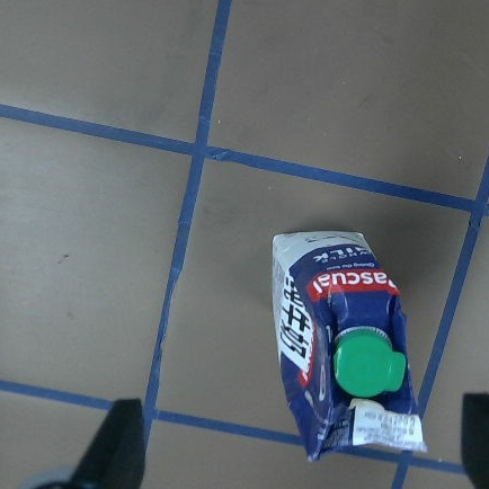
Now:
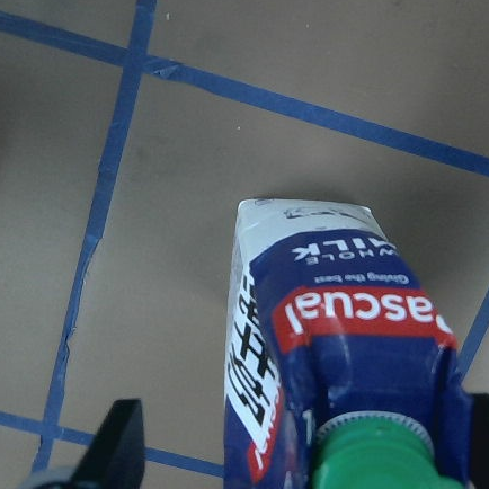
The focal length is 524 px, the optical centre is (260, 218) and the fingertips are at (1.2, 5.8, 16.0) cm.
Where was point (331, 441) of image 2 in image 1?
[340, 341]
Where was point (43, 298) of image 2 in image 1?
[143, 315]
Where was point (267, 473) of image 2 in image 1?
[310, 379]
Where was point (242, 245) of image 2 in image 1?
[281, 261]
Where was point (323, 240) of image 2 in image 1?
[330, 251]
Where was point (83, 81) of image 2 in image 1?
[166, 166]
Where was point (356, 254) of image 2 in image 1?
[347, 255]
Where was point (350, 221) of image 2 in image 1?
[345, 240]
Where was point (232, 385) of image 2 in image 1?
[284, 343]
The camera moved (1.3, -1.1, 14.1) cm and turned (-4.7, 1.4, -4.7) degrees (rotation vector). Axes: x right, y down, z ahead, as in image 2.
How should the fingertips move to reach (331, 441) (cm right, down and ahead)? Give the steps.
In image 1: (340, 341)
Lens distortion: small
Corrected for the turn = (340, 341) rotated by (4.7, -1.4, 4.7) degrees = (317, 302)
Parallax in y = 302 - 441 = -139 px
Pixels from centre = 302 - 218 = 84 px
Depth = (focal length × move down - pixels from centre × move ahead) / parallax = (524 × (-1.1) - 84 × 14.1) / (-139) = (-576.4 - 1184.4) / (-139) = -1760.8 / (-139) = 12.7 cm
Right of the camera = (x - centre x) × depth / focal length = (331 - 260) × 12.7 / 524 = 1.7 cm
Down from the camera = (y - centre y) × depth / focal length = (441 - 218) × 12.7 / 524 = 5.4 cm
Offset = (right, down, depth) - fingertips = (1.7, 5.4, 12.7) - (1.2, 5.8, 16.0) = (0.5, -0.4, -3.3) cm
Between the fingers? maybe
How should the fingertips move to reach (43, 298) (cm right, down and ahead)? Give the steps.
In image 1: (143, 315)
Lens distortion: small
Corrected for the turn = (143, 315) rotated by (4.7, -1.4, 4.7) degrees = (125, 261)
Parallax in x = 125 - 43 = 82 px
Pixels from centre = 125 - 260 = -135 px
Depth = (focal length × move right - pixels from centre × move ahead) / parallax = (524 × 1.3 - (-135) × 14.1) / 82 = (681.2 - (-1903.5)) / 82 = 2584.7 / 82 = 31.5 cm
Right of the camera = (x - centre x) × depth / focal length = (43 - 260) × 31.5 / 524 = -13.0 cm
Down from the camera = (y - centre y) × depth / focal length = (298 - 218) × 31.5 / 524 = 4.8 cm
Offset = (right, down, depth) - fingertips = (-13.0, 4.8, 31.5) - (1.2, 5.8, 16.0) = (-14.2, -1.0, 15.5) cm
Between the fingers? no
